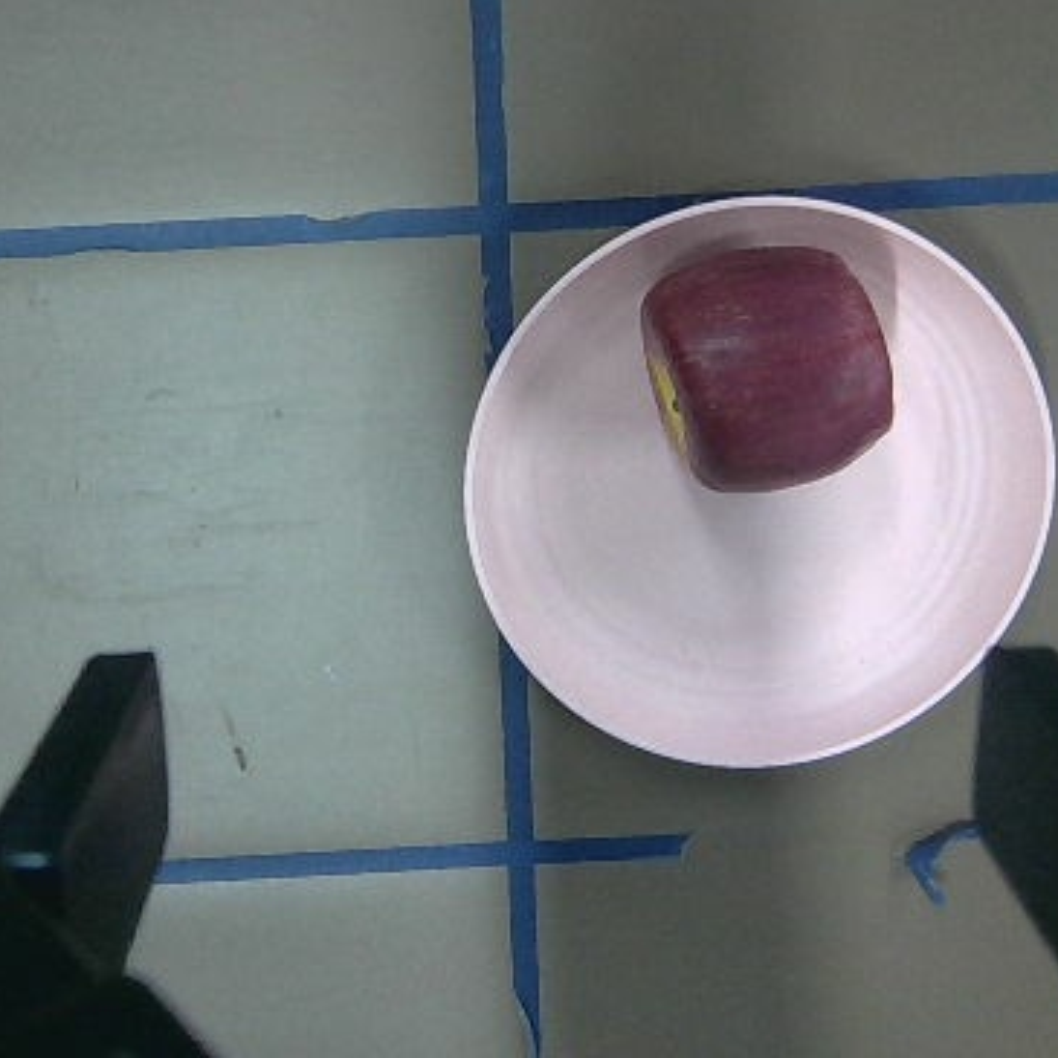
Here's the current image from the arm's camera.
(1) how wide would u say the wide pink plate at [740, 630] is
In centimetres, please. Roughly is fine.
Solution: I'd say 20 cm.
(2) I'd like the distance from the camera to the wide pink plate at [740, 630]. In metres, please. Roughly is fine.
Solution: The depth is 0.48 m.
